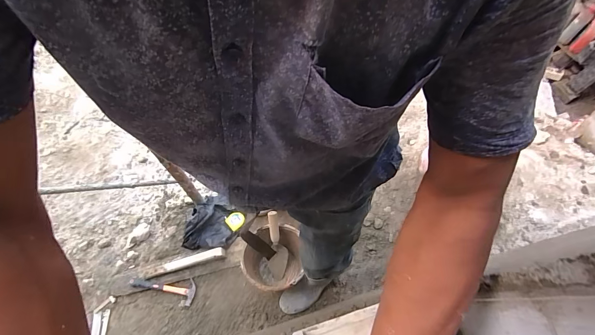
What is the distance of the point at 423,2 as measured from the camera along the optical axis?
6.85 inches

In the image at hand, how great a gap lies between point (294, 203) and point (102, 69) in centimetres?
27.7

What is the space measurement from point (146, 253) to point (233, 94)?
1309mm

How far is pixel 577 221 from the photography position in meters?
1.360

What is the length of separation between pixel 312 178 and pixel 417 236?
0.149m

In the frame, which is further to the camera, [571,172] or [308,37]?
[571,172]

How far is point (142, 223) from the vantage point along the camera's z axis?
1394 millimetres

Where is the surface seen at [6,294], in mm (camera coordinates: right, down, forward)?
(-195, 85, 209)

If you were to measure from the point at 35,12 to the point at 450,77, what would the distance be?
266 mm

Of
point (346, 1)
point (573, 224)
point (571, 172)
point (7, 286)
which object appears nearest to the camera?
point (346, 1)

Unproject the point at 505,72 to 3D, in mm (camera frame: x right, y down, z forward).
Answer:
(139, -63, 209)

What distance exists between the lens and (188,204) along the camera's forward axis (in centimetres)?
142.8

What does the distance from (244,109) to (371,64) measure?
11.4cm

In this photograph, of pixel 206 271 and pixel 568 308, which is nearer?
pixel 568 308

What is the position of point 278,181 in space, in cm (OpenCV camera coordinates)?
(-2.3, 1.6, 37.2)

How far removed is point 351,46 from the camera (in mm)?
197

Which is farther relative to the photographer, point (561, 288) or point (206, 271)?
point (206, 271)

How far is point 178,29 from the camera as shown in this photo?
0.196 meters

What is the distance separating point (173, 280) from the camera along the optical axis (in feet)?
4.205

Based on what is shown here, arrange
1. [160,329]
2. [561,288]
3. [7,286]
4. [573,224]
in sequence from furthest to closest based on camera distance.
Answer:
[573,224]
[160,329]
[561,288]
[7,286]

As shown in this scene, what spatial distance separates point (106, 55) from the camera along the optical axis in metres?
0.208

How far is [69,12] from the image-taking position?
180mm

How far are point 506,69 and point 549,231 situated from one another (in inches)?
61.38
